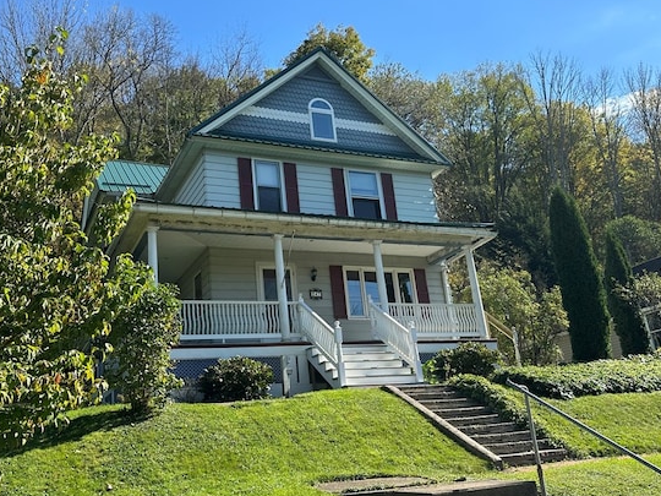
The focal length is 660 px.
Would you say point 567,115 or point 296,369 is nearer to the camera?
point 296,369

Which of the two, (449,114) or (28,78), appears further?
(449,114)

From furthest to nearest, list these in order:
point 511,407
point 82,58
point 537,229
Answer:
point 537,229 → point 82,58 → point 511,407

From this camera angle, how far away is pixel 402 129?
20.5m

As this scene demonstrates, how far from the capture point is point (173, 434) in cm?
917

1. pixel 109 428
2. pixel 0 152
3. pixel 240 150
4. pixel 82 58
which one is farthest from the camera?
pixel 82 58

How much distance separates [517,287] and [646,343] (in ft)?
15.4

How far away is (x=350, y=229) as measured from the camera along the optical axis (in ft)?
54.9

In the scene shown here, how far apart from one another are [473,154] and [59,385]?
41.9 m

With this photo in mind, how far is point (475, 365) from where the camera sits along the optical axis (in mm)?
14471

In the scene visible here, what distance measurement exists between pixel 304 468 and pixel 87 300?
443cm

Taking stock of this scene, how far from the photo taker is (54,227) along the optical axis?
16.2ft

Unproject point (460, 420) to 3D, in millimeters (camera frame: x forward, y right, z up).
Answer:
(11155, 2196, -2908)

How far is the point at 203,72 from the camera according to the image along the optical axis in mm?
38234

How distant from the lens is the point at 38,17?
28117 millimetres

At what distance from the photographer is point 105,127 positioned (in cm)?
3460

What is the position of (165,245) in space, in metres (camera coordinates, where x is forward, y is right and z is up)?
(16.85, -4.25, 0.06)

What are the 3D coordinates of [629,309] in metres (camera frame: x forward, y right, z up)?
(23.28, 10.51, -2.15)

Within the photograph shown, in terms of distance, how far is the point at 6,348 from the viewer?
467 cm

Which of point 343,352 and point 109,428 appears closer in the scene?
point 109,428

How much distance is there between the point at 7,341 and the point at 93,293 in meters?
0.78

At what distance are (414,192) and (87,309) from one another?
622 inches

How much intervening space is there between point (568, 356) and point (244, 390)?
2243 centimetres
